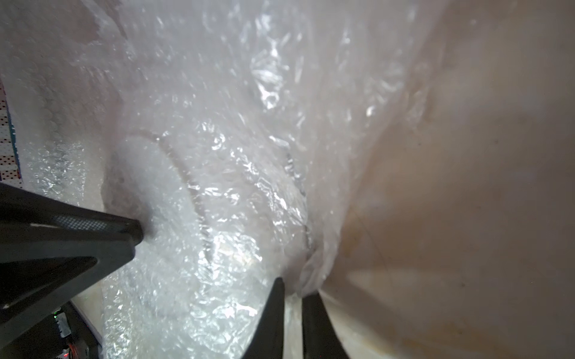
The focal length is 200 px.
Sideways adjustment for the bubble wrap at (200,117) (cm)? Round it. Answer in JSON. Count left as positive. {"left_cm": 4}
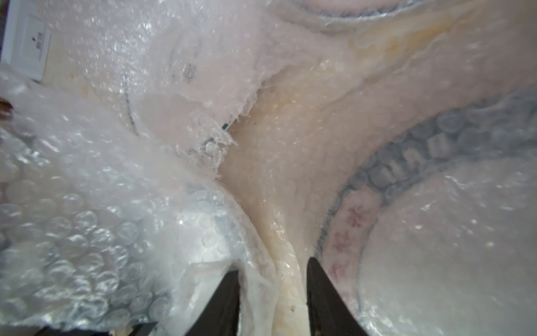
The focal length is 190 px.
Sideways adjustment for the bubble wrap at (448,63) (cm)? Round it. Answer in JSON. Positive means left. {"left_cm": -10}
